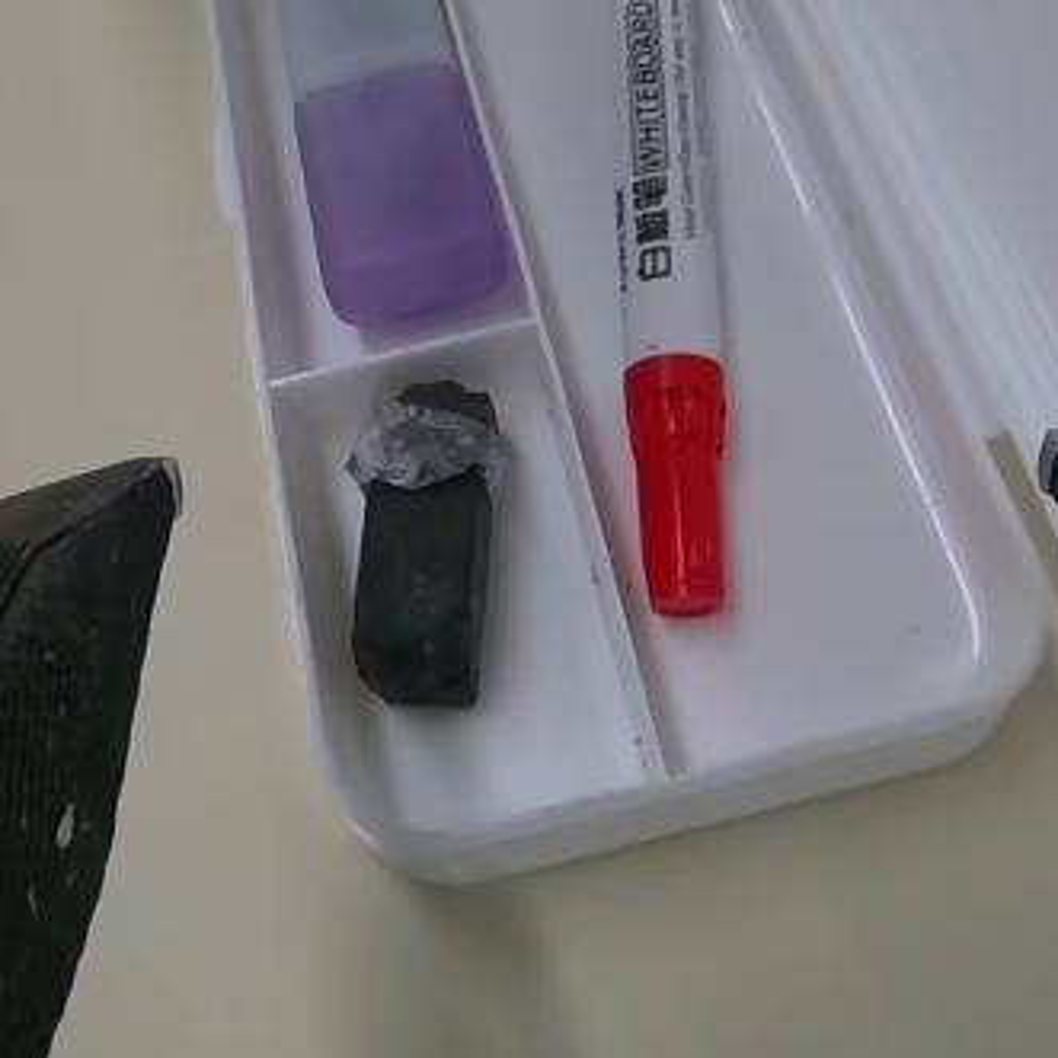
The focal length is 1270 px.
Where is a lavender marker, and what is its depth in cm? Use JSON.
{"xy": [375, 91], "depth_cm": 18.6}
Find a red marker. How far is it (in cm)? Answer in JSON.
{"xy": [656, 209], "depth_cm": 17.5}
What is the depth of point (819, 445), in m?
0.17
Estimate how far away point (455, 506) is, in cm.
15.8
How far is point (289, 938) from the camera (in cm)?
14.8
